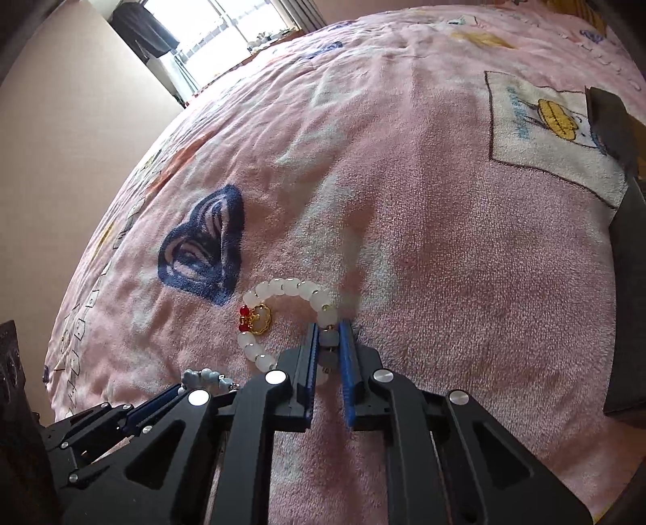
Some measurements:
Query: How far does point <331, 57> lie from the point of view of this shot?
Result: Roughly 0.371 meters.
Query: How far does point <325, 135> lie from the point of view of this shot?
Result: Roughly 0.180 meters.
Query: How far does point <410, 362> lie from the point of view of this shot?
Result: Roughly 0.092 meters.
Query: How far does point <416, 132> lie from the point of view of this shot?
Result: Roughly 0.135 meters.
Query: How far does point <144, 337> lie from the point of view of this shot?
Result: Roughly 0.173 meters.
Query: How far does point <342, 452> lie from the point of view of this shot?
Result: Roughly 0.085 meters.
